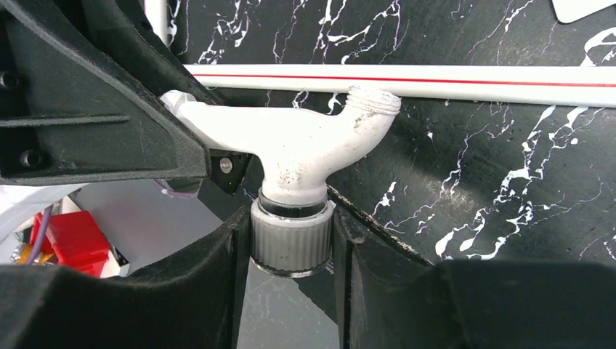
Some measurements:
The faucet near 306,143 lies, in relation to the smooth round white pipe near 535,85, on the left side of it in the image.
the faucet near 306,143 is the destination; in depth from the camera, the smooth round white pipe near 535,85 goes closer
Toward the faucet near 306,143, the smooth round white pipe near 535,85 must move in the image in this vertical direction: down.
